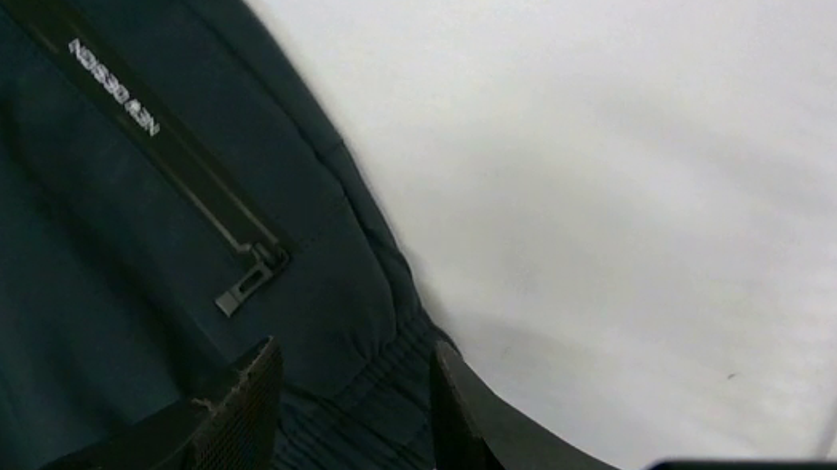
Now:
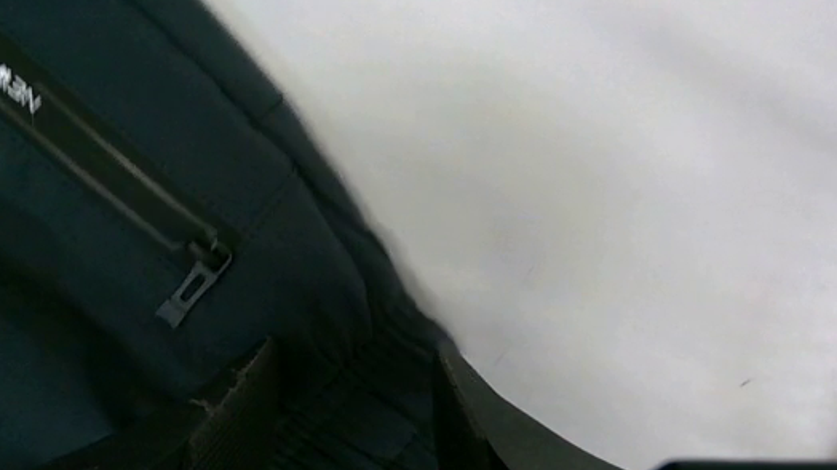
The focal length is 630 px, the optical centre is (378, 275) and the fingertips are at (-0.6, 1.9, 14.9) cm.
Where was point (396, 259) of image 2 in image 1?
[420, 275]
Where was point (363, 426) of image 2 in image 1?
[384, 413]
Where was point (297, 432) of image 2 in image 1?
[325, 417]
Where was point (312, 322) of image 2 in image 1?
[349, 323]
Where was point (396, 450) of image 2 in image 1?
[409, 437]
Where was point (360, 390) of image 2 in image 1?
[383, 382]
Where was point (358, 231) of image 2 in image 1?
[389, 251]
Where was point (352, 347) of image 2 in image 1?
[378, 345]
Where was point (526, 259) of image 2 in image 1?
[529, 273]
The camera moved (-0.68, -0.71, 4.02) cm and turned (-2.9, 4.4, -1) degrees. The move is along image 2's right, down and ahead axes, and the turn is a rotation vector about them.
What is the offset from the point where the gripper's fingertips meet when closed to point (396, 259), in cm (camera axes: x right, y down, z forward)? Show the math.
Match in image 1: (420, 275)
Lens distortion: small
Corrected for the turn = (420, 275) rotated by (2.9, -4.4, 1) degrees = (372, 243)
Disparity in x = 372 − 396 = -24 px
Pixels from centre = 372 − 378 = -6 px
Depth = (focal length × move right − pixels from centre × move ahead) / disparity = (630 × (-0.68) − (-6) × 4.02) / (-24) = (-428.4 − (-24.12)) / (-24) = -404.28 / (-24) = 16.8 cm
Right of the camera = (x − centre x) × depth / focal length = (396 − 378) × 16.8 / 630 = 0.5 cm
Down from the camera = (y − centre y) × depth / focal length = (259 − 275) × 16.8 / 630 = -0.4 cm
Offset = (right, down, depth) − fingertips = (0.5, -0.4, 16.8) − (-0.6, 1.9, 14.9) = (1.1, -2.3, 1.9) cm
Is that point where the fingertips would close? no
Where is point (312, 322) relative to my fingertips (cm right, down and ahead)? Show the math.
Match in image 1: (349, 323)
Lens distortion: small
Corrected for the turn = (349, 323) rotated by (2.9, -4.4, 1) degrees = (300, 290)
Disparity in y = 290 − 322 = -32 px
Pixels from centre = 290 − 275 = 15 px
Depth = (focal length × move down − pixels from centre × move ahead) / disparity = (630 × (-0.71) − 15 × 4.02) / (-32) = (-447.3 − 60.3) / (-32) = -507.6 / (-32) = 15.9 cm
Right of the camera = (x − centre x) × depth / focal length = (312 − 378) × 15.9 / 630 = -1.7 cm
Down from the camera = (y − centre y) × depth / focal length = (322 − 275) × 15.9 / 630 = 1.2 cm
Offset = (right, down, depth) − fingertips = (-1.7, 1.2, 15.9) − (-0.6, 1.9, 14.9) = (-1.1, -0.7, 1.0) cm
Is that point where the fingertips would close? maybe
